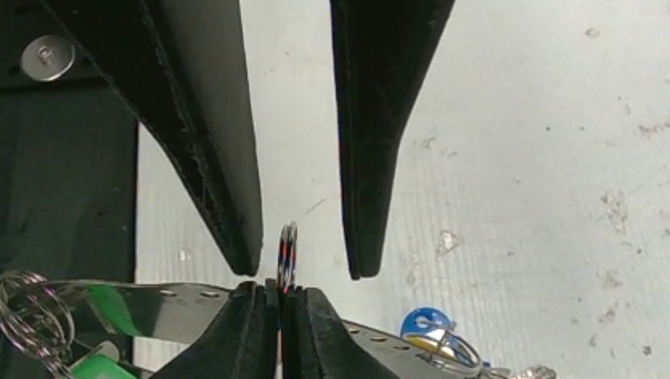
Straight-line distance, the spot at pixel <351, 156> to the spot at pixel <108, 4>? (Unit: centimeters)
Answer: ~4.4 cm
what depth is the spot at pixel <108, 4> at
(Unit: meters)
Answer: Close to 0.094 m.
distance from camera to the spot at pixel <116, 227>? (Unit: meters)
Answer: About 0.331 m.
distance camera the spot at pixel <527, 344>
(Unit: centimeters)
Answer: I'd estimate 30.4 cm.
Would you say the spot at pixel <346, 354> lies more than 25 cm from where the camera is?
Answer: no
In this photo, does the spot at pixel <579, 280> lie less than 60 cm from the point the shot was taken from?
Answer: yes
